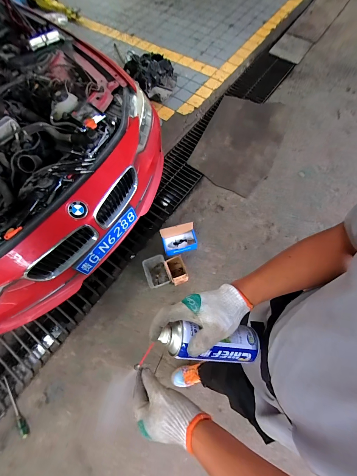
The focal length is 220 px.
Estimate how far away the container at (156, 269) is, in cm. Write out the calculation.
Edge pixels: (151, 257), (161, 286)
Actual span ≈ 21.8 cm
Span in pixels = √((161 - 151)² + (286 - 257)²) = 31 px
Distance = focal length · actual span / span in pixels = 220 · 21.8 / 31 = 154.7 cm
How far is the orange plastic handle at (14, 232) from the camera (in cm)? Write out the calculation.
Edge pixels: (4, 239), (20, 226)
Actual span ≈ 8.8 cm
Span in pixels = √((20 - 4)² + (239 - 226)²) = 21 px
Distance = focal length · actual span / span in pixels = 220 · 8.8 / 21 = 92.2 cm
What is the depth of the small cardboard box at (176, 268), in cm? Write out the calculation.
Edge pixels: (171, 257), (182, 283)
Actual span ≈ 19.7 cm
Span in pixels = √((182 - 171)² + (283 - 257)²) = 28 px
Distance = focal length · actual span / span in pixels = 220 · 19.7 / 28 = 154.8 cm
